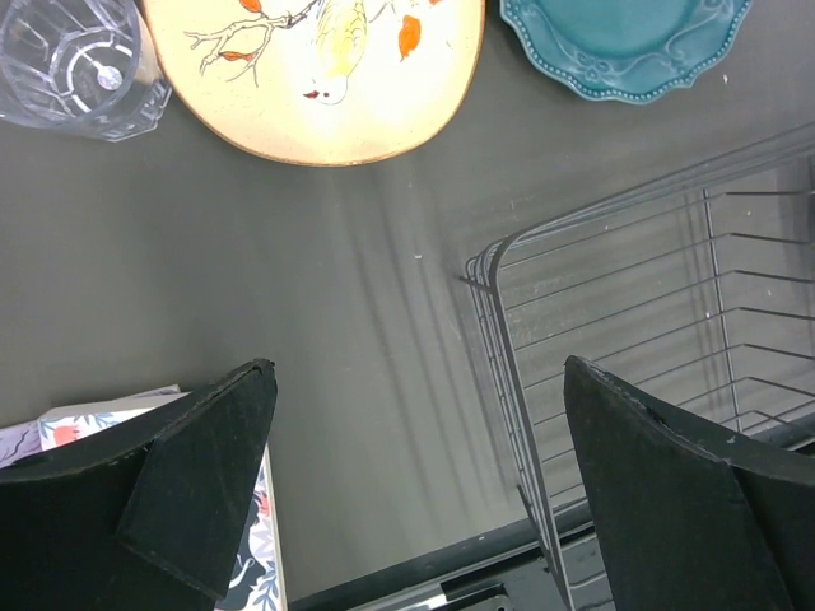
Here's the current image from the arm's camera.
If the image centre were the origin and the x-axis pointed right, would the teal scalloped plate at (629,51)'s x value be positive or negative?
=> positive
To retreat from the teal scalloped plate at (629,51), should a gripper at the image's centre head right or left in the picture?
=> left
